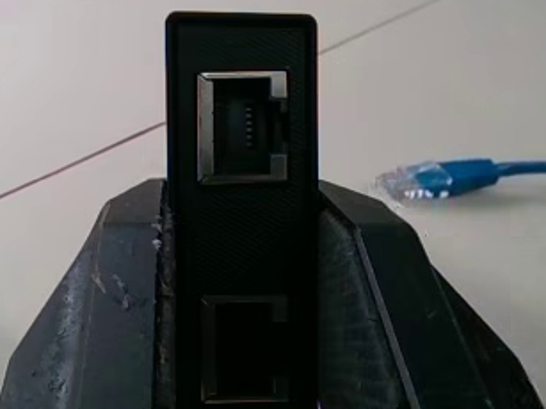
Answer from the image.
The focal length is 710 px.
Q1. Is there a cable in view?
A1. Yes, there is a cable on the right.

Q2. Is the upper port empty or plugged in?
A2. Empty

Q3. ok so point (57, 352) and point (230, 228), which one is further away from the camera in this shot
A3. Farther: point (230, 228)

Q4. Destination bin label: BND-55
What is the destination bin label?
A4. The destination bin label is BND-55.

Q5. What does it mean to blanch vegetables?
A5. Boil briefly, then chill in ice water

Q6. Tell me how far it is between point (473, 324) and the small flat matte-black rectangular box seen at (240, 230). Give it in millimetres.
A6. Somewhere around 29 millimetres.

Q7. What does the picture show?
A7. A black device with two network-style ports sits between dark gripper fingers, with a blue cable lying on a pale surface to the right.

